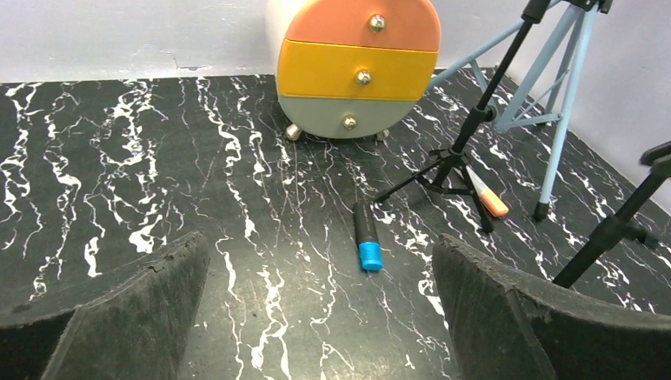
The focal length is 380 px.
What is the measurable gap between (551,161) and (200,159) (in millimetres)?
520

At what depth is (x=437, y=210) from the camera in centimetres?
56.6

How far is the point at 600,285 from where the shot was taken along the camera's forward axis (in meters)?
0.53

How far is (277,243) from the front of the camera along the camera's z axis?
46.9cm

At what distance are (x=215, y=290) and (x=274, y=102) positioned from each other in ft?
1.24

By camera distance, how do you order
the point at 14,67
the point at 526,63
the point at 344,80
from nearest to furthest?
the point at 344,80
the point at 14,67
the point at 526,63

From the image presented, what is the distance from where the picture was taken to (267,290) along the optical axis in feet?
1.38

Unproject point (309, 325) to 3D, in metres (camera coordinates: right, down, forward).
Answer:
(-0.028, 0.147, 0.404)

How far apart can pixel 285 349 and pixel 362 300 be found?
106 mm

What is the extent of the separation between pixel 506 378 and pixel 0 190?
1.861 feet

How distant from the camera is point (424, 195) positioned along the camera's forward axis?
58.3 cm

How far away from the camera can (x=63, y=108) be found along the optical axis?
1.819 ft

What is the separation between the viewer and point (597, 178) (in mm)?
709

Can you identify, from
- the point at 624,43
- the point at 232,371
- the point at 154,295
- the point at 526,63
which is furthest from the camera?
the point at 526,63

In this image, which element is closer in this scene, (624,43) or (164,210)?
(164,210)

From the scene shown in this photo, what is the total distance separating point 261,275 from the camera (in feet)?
1.42

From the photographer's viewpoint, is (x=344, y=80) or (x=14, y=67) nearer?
(x=344, y=80)

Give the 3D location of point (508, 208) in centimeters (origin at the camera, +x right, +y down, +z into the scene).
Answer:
(27.5, 2.9, 60.1)

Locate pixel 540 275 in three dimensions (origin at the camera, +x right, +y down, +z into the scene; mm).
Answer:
(281, 117, 520)

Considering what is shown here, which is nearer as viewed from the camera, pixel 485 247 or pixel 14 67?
pixel 485 247

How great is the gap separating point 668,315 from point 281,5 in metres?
0.67

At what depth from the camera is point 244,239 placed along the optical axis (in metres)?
0.46

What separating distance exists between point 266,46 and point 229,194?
1.143 feet
